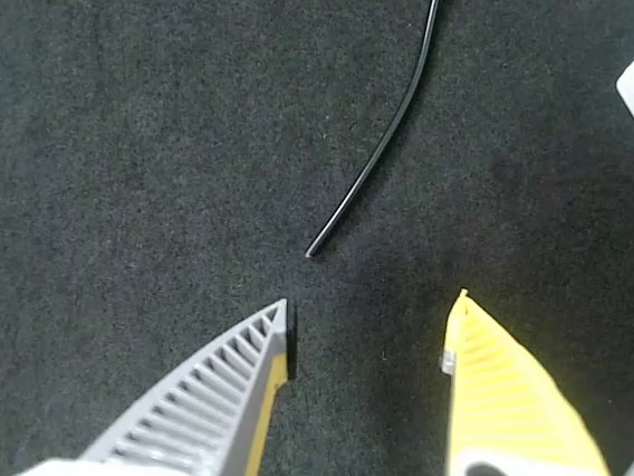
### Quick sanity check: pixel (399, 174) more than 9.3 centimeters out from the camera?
yes

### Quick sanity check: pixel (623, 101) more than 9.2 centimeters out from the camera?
yes

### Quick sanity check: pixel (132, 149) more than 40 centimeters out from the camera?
no

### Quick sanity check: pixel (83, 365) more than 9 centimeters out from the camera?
yes

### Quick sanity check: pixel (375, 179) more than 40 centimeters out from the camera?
no

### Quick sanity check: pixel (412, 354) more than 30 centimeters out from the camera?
no

